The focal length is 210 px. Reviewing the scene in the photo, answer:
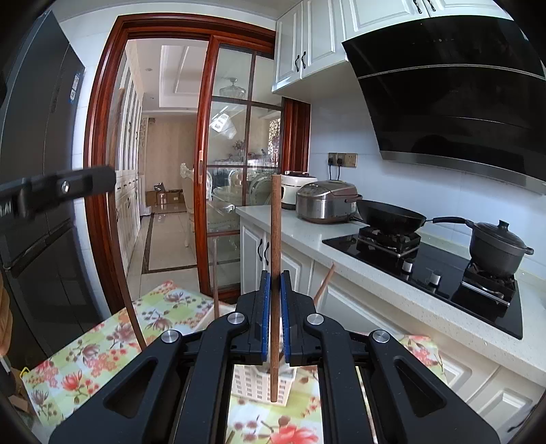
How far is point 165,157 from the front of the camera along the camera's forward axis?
4.974m

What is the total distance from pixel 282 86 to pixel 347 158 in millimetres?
663

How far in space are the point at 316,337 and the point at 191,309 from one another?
0.527 meters

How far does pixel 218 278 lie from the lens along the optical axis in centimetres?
164.9

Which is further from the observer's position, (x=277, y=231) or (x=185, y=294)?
(x=185, y=294)

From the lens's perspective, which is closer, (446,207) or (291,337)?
(291,337)

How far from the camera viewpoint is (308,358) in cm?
6.7

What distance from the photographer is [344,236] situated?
0.867 metres

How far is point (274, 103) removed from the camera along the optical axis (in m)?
1.498

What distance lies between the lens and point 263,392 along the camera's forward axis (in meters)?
0.252

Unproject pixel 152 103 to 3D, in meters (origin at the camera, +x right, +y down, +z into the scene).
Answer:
(-2.575, -2.560, 3.342)

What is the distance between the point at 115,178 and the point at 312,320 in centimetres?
14.6

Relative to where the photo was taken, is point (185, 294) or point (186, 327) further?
point (185, 294)

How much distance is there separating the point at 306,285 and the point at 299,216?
48.0 cm

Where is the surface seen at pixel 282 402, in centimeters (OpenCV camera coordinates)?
(1.3, 28.6, 25.2)

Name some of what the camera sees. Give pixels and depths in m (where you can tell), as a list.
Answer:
- white slotted basket (259, 383): 0.243 m
- table (85, 355)

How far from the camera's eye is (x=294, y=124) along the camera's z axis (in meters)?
1.569

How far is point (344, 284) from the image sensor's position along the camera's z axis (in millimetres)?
649
